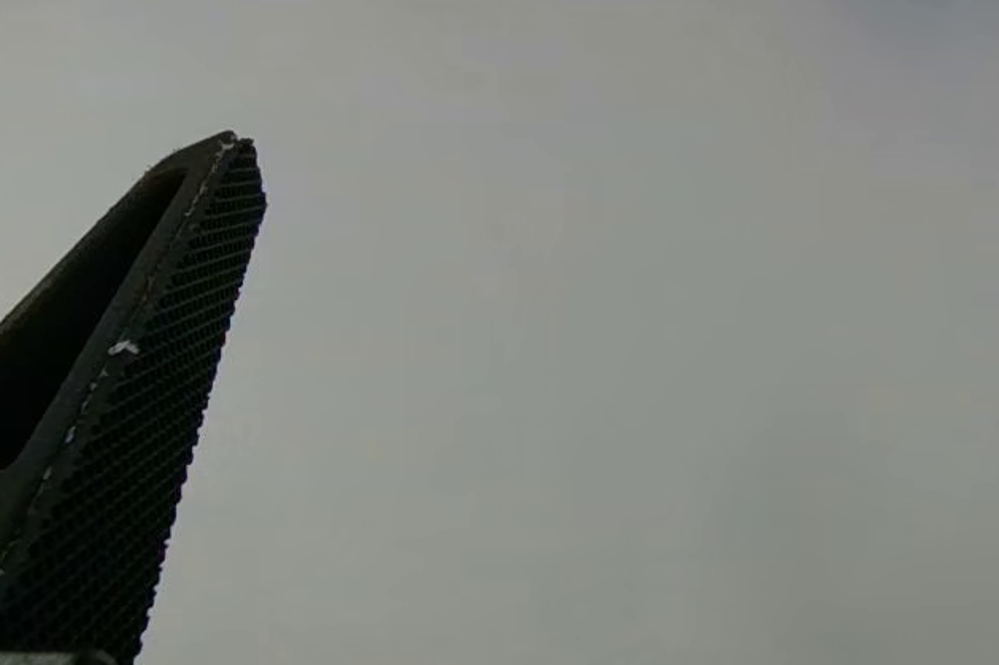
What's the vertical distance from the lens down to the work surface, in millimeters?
The camera is at 213 millimetres.
